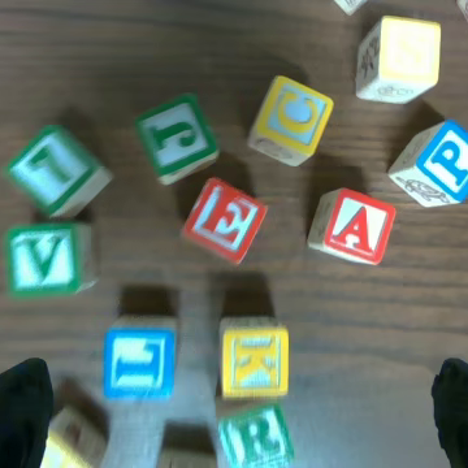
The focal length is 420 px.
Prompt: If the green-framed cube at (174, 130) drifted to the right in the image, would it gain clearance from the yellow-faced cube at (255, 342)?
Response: no

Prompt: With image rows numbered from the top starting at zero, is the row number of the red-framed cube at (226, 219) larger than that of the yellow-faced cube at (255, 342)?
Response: no

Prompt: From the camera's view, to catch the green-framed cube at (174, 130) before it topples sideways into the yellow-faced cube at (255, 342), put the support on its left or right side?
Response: right

